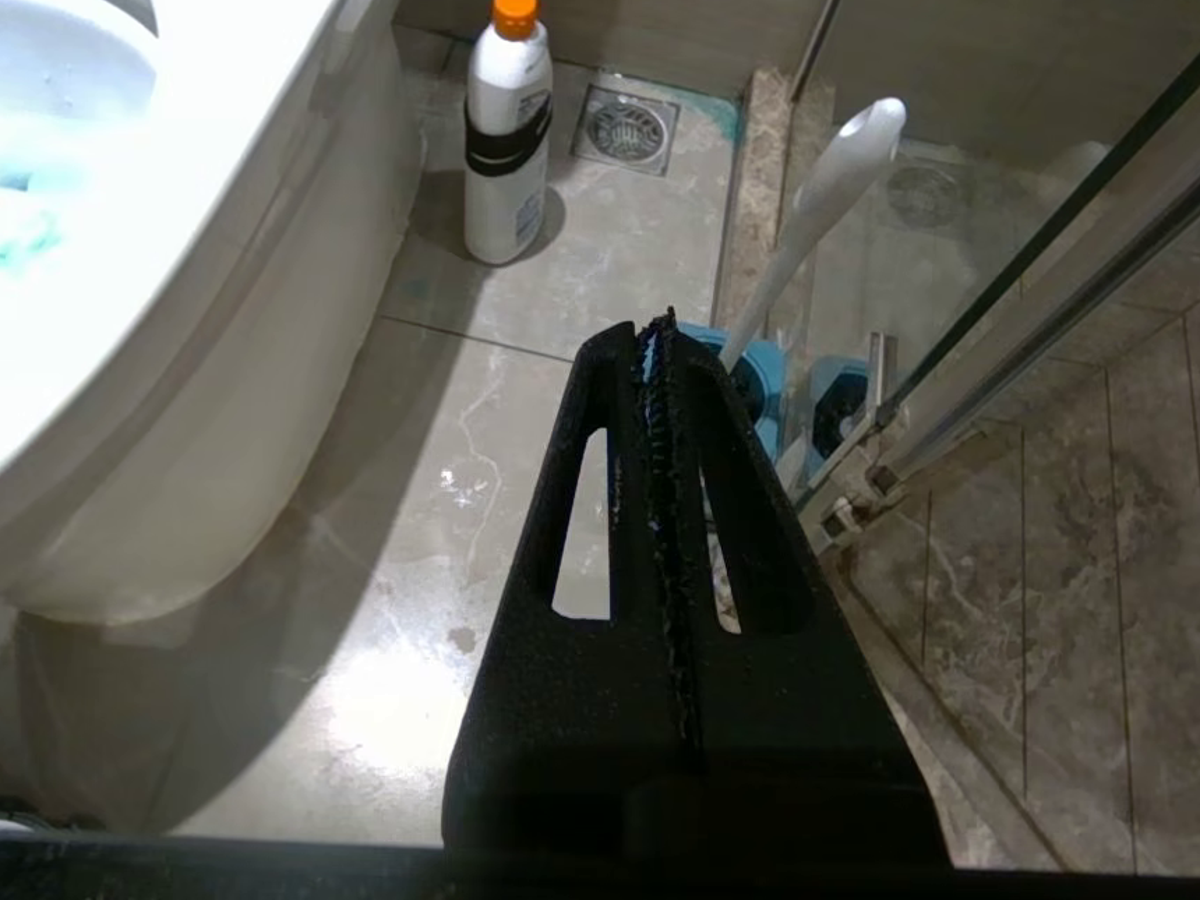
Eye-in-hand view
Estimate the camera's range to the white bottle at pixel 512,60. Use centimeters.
66.2 centimeters.
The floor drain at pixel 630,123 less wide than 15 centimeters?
Yes.
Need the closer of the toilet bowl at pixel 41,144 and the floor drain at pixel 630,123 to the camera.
The toilet bowl.
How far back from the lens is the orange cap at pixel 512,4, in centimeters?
63.8 centimeters.
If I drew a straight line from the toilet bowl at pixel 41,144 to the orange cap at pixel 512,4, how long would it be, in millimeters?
324 millimeters.
